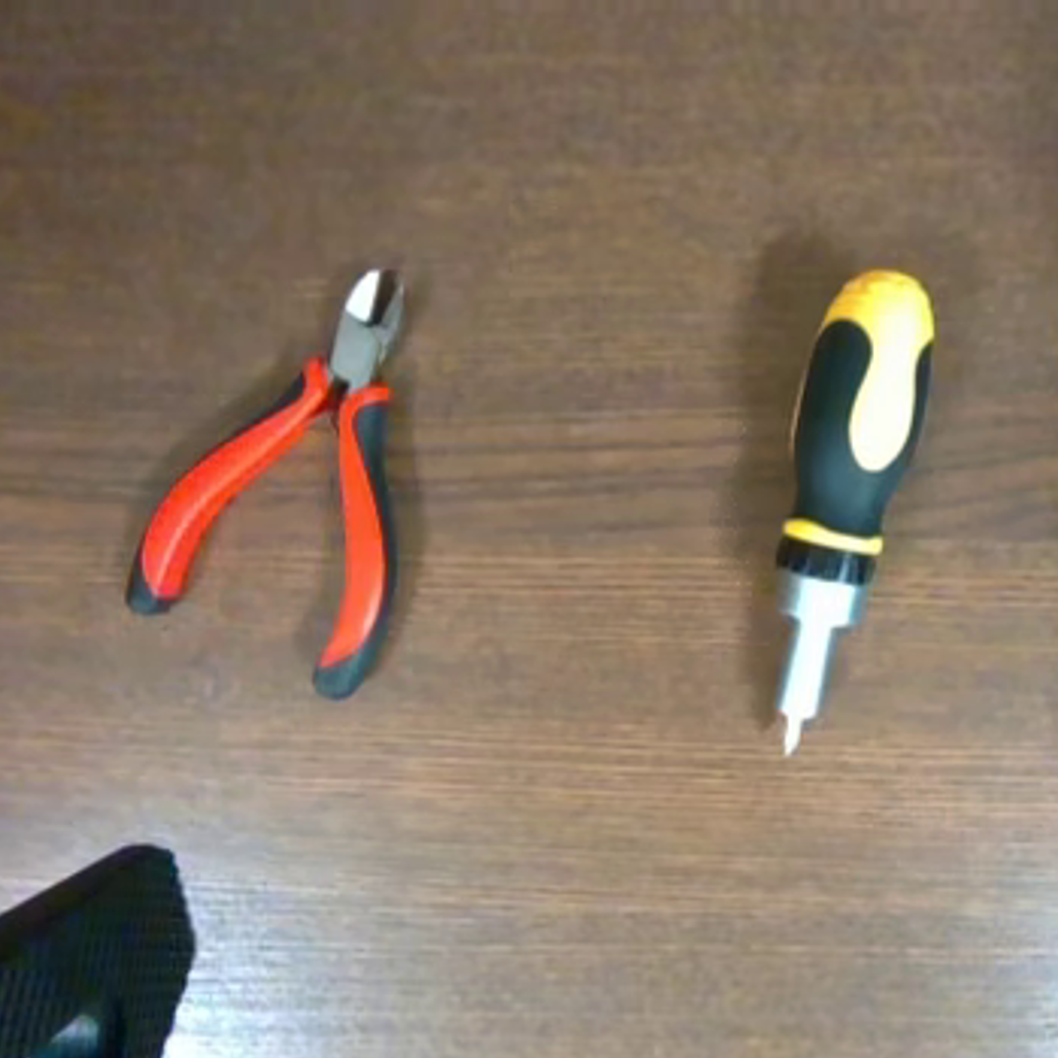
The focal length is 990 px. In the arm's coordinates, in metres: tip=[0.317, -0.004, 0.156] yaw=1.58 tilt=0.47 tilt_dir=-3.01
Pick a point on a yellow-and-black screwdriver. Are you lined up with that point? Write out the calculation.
Yellow-and-black screwdriver: pixel (847, 483)
Going straight down, the gripper lands at: (691, 680)
Gap right in the picture ≈ 0.037 m
Gap up in the picture ≈ 0.050 m
Picture right, in the arm's axes = (cos(yaw), sin(yaw)) = (cos(1.58), sin(1.58)) = (-0.009, 1.000)
Picture up, in the arm's axes = (-sin(yaw), cos(yaw)) = (-1.000, -0.009)
Move = gap right × picture right + gap up × picture up = 0.037 × (-0.009, 1.000) + 0.050 × (-1.000, -0.009) = (-0.050, 0.037) m
Goal = tip + move = (0.317, -0.004) + (-0.050, 0.037) = (0.267, 0.033) m
Length of the move = √((-0.050)² + 0.037²) = 0.062 m
Lined up (within 0.02 m)? 0.062 ≥ 0.02, so no
